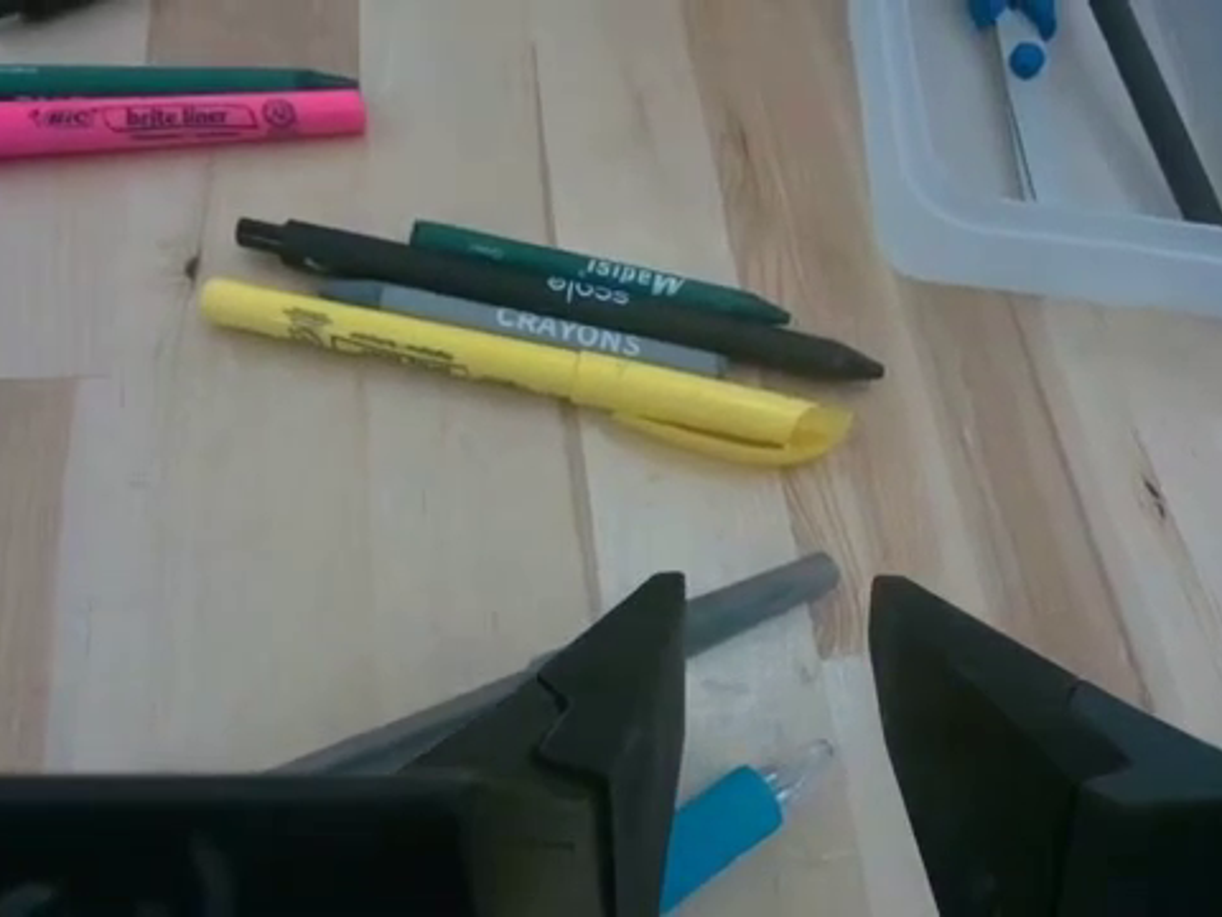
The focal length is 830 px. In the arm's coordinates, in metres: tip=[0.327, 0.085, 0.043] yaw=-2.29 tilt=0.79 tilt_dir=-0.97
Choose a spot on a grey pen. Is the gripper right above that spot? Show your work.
Grey pen: at (757, 599)
Spot straight below the gripper: (682, 676)
Error right in the picture ~ 0.015 m
Error up in the picture ~ 0.016 m
Picture right, in the arm's axes = (cos(yaw), sin(yaw)) = (cos(-2.29), sin(-2.29)) = (-0.659, -0.752)
Picture up, in the arm's axes = (-sin(yaw), cos(yaw)) = (0.752, -0.659)
Move = error right * picture right + error up * picture up = 0.015 * (-0.659, -0.752) + 0.016 * (0.752, -0.659) = (0.002, -0.022) m
Goal = tip + move = (0.327, 0.085) + (0.002, -0.022) = (0.329, 0.063) m
Length of the move = sqrt(0.002**2 + (-0.022)**2) = 0.022 m
Lined up (within 0.02 m)? 0.022 >= 0.02, so no
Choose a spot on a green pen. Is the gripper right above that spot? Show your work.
Green pen: at (602, 276)
Spot straight below the gripper: (682, 676)
Error right in the picture ~ -0.021 m
Error up in the picture ~ 0.086 m
Picture right, in the arm's axes = (cos(yaw), sin(yaw)) = (cos(-2.29), sin(-2.29)) = (-0.659, -0.752)
Picture up, in the arm's axes = (-sin(yaw), cos(yaw)) = (0.752, -0.659)
Move = error right * picture right + error up * picture up = -0.021 * (-0.659, -0.752) + 0.086 * (0.752, -0.659) = (0.079, -0.041) m
Goal = tip + move = (0.327, 0.085) + (0.079, -0.041) = (0.406, 0.044) m
Length of the move = sqrt(0.079**2 + (-0.041)**2) = 0.089 m
Lined up (within 0.02 m)? 0.089 >= 0.02, so no
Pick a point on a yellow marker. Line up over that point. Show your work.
Yellow marker: at (525, 370)
Spot straight below the gripper: (682, 676)
Error right in the picture ~ -0.036 m
Error up in the picture ~ 0.060 m
Picture right, in the arm's axes = (cos(yaw), sin(yaw)) = (cos(-2.29), sin(-2.29)) = (-0.659, -0.752)
Picture up, in the arm's axes = (-sin(yaw), cos(yaw)) = (0.752, -0.659)
Move = error right * picture right + error up * picture up = -0.036 * (-0.659, -0.752) + 0.060 * (0.752, -0.659) = (0.069, -0.012) m
Goal = tip + move = (0.327, 0.085) + (0.069, -0.012) = (0.396, 0.073) m
Length of the move = sqrt(0.069**2 + (-0.012)**2) = 0.070 m
Lined up before the move (within 0.02 m)? 0.070 >= 0.02, so no
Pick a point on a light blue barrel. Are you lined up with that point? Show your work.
Light blue barrel: at (726, 816)
Spot straight below the gripper: (682, 676)
Error right in the picture ~ 0.007 m
Error up in the picture ~ -0.026 m
Picture right, in the arm's axes = (cos(yaw), sin(yaw)) = (cos(-2.29), sin(-2.29)) = (-0.659, -0.752)
Picture up, in the arm's axes = (-sin(yaw), cos(yaw)) = (0.752, -0.659)
Move = error right * picture right + error up * picture up = 0.007 * (-0.659, -0.752) + (-0.026) * (0.752, -0.659) = (-0.024, 0.012) m
Goal = tip + move = (0.327, 0.085) + (-0.024, 0.012) = (0.303, 0.097) m
Length of the move = sqrt((-0.024)**2 + 0.012**2) = 0.027 m
Lined up (within 0.02 m)? 0.027 >= 0.02, so no
